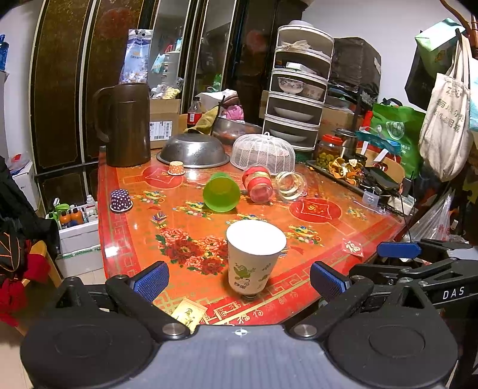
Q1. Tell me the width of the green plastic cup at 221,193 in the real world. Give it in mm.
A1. The green plastic cup at 221,193: about 73 millimetres.

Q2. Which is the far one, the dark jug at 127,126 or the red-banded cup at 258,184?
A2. Probably the dark jug.

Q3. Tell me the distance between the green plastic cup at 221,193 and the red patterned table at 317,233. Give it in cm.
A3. Approximately 20.9 centimetres.

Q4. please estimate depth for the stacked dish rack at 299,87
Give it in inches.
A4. Estimated at 27.9 inches.

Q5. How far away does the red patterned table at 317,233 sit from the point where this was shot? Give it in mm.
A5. The camera is 433 millimetres from the red patterned table at 317,233.

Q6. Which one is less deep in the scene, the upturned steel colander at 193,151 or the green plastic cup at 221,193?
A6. The green plastic cup, it seems.

